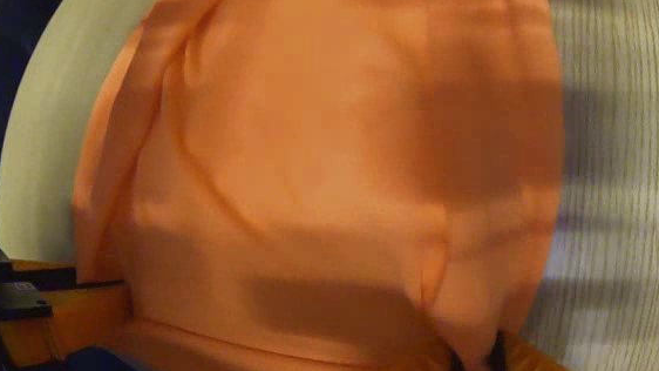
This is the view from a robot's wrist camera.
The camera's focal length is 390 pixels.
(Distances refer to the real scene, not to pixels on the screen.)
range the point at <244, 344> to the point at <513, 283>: 13.1cm
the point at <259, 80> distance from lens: 17.4cm
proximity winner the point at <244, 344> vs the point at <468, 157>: the point at <468, 157>
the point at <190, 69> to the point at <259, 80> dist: 5.7cm
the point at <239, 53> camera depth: 18.2cm
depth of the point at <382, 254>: 14.0cm
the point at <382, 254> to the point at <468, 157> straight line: 5.2cm
